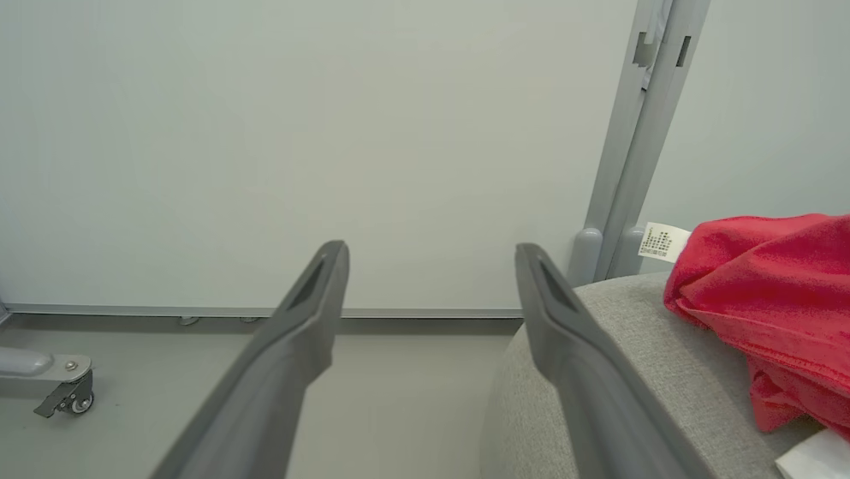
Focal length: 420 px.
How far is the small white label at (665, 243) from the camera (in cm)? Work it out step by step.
Physical size ≈ 3.0 cm
Edges: (642, 237), (683, 248)
Size in pixels = √((683 − 642)² + (248 − 237)²) = 42 px
Distance from the camera = focal length × physical size / size in pixels = 420 × 3.0 / 42 = 30.0 cm
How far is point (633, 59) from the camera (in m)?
0.502
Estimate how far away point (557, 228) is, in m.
0.615
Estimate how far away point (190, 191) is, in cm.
58.1
